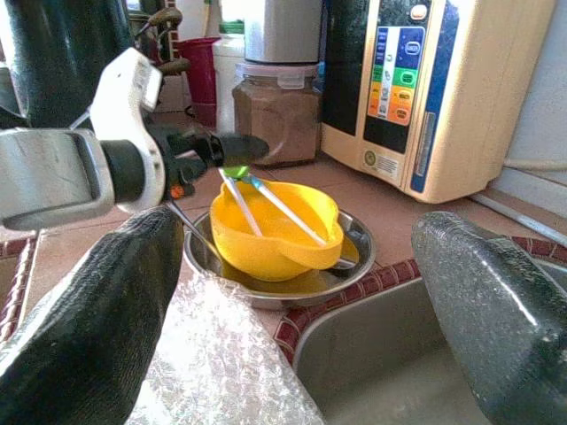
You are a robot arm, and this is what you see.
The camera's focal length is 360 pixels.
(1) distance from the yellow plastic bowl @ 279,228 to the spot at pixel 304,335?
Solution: 0.102 metres
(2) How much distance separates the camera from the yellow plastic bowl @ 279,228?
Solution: 0.339 metres
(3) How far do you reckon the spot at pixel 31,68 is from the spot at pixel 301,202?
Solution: 0.362 metres
